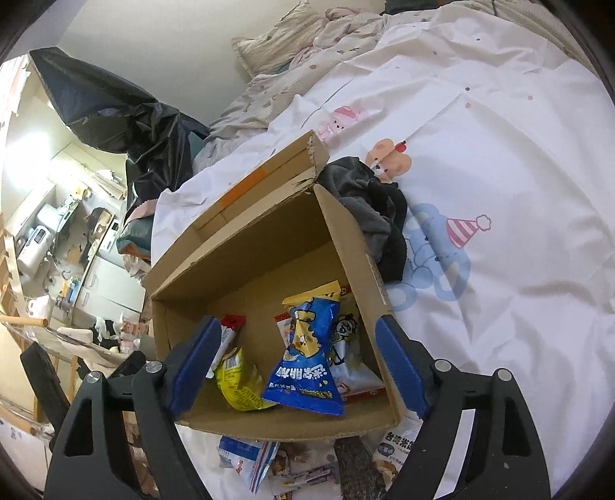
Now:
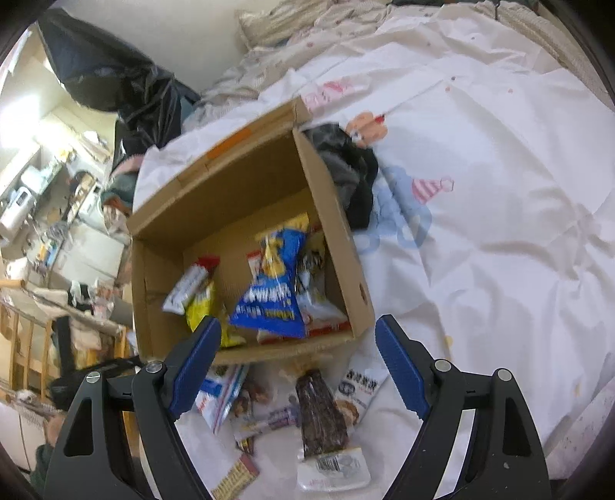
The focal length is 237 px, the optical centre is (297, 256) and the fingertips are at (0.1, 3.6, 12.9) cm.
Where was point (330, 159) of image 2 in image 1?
[355, 204]
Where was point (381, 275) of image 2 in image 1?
[419, 333]
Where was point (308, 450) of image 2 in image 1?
out of view
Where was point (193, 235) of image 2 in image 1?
[216, 291]
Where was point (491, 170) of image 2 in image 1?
[527, 201]
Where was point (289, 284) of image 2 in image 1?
[324, 362]
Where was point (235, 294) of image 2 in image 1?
[266, 355]
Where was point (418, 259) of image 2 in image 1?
[458, 312]
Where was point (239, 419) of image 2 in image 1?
[277, 477]
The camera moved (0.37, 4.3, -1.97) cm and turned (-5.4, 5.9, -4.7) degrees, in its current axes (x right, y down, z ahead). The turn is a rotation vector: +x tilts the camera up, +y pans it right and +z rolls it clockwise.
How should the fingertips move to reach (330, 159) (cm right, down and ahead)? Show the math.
In image 1: (355, 204)
Lens distortion: too large to triangulate
Depth ~ 27.3 cm
Right of the camera ~ 4.1 cm
Down from the camera ~ -11.8 cm
Offset = (right, down, depth) - fingertips = (4.1, -11.8, 27.3) - (0.1, 3.6, 12.9) = (4.0, -15.4, 14.4) cm
Is that point where the fingertips would close? no
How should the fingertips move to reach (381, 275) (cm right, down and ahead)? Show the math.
In image 1: (419, 333)
Lens distortion: too large to triangulate
Depth ~ 23.4 cm
Right of the camera ~ 8.6 cm
Down from the camera ~ 2.1 cm
Offset = (right, down, depth) - fingertips = (8.6, 2.1, 23.4) - (0.1, 3.6, 12.9) = (8.5, -1.5, 10.5) cm
Is that point where the fingertips would close? no
